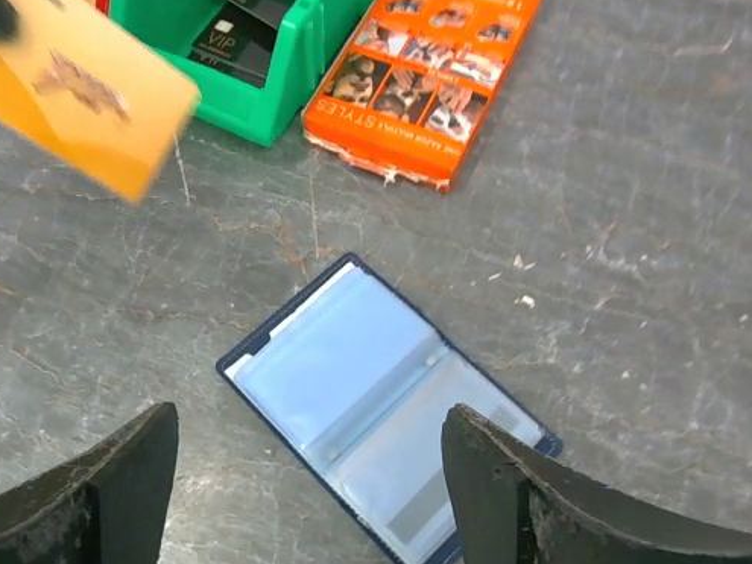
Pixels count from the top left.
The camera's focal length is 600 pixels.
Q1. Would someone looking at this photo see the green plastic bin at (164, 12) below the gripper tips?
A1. no

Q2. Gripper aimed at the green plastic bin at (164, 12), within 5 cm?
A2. no

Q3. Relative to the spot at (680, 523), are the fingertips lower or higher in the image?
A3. higher

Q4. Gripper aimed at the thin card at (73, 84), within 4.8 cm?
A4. no

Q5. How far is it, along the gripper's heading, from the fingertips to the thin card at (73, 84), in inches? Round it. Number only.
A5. 5

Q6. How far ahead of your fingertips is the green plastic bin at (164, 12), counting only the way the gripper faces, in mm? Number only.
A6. 326

